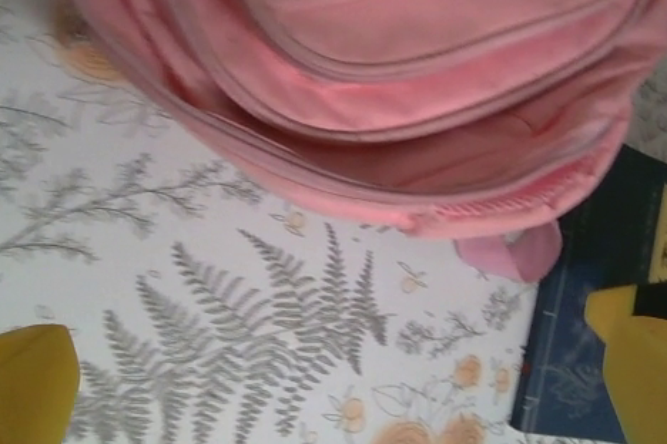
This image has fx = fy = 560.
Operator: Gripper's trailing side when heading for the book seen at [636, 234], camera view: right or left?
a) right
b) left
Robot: b
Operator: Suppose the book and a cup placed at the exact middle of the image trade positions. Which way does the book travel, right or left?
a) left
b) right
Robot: a
